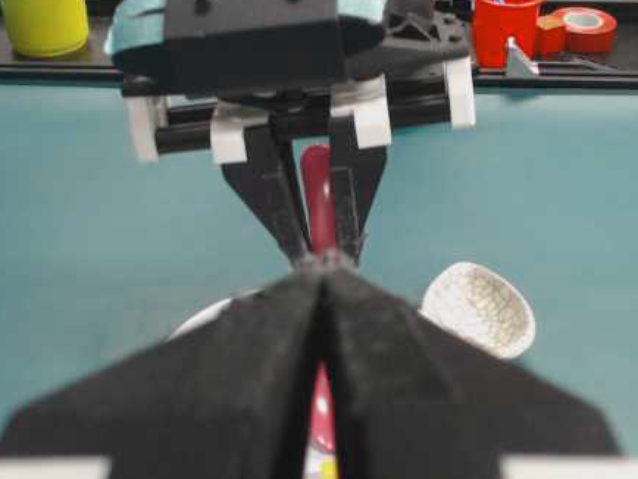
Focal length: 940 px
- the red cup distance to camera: 78 cm
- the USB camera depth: Not in view
